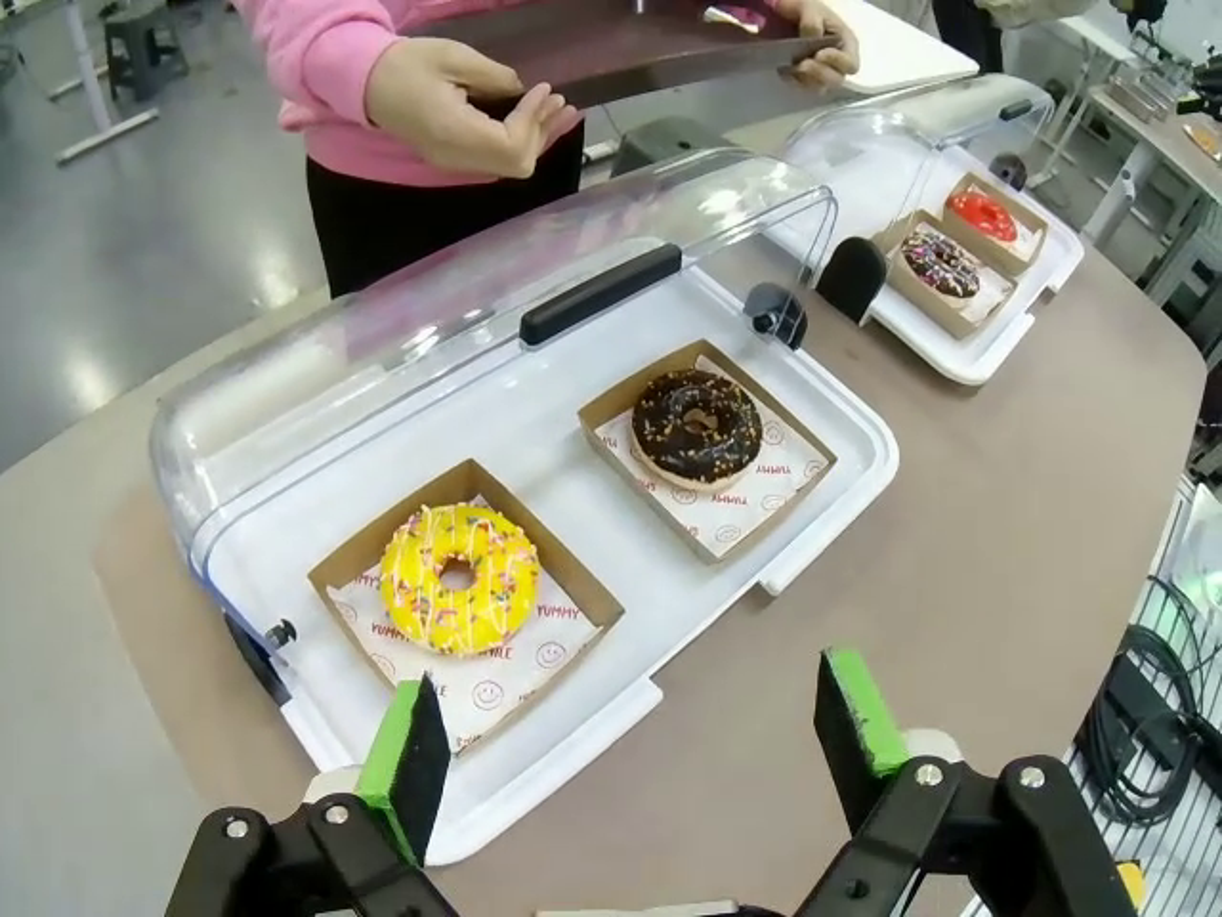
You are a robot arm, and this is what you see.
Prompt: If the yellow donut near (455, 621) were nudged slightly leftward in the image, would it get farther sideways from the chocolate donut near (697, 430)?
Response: yes

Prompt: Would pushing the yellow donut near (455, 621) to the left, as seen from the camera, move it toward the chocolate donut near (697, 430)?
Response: no

